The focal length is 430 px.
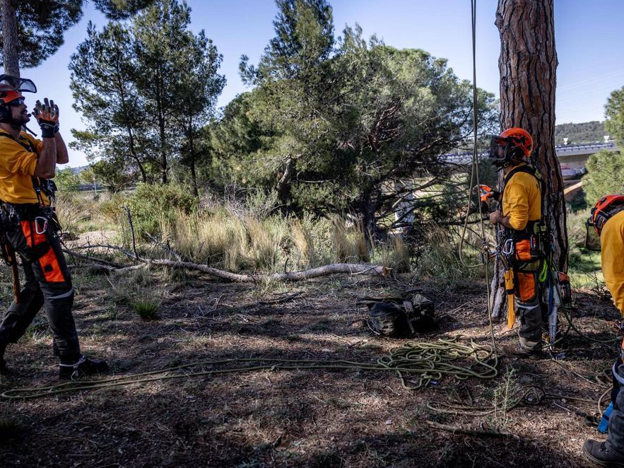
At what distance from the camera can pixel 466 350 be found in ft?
11.8

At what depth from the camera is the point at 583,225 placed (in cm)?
1997

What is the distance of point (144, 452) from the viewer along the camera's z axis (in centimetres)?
246

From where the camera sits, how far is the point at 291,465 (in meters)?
2.26

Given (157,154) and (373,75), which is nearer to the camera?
(373,75)

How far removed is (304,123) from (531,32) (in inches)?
348

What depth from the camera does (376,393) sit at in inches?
118

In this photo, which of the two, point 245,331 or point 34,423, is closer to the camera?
point 34,423

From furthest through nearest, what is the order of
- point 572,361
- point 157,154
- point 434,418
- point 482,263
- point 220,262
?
point 157,154
point 220,262
point 482,263
point 572,361
point 434,418

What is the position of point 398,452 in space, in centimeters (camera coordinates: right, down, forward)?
(47, 118, 230)

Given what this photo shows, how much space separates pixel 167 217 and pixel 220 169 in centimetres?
709

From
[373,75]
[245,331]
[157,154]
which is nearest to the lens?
[245,331]

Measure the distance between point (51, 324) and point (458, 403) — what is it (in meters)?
2.97

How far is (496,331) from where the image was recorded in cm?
405

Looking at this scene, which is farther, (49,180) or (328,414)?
(49,180)

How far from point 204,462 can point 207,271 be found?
4887 millimetres

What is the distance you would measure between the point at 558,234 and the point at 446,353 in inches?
65.6

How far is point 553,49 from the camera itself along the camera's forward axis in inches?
151

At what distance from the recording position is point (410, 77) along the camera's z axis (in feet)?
44.8

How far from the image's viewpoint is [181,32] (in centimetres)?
1778

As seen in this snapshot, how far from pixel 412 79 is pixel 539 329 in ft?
38.8

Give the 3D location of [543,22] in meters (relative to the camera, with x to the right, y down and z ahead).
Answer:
(2.15, -1.96, 3.78)

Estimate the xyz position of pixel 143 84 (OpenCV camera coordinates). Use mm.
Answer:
(-6723, -6045, 17984)
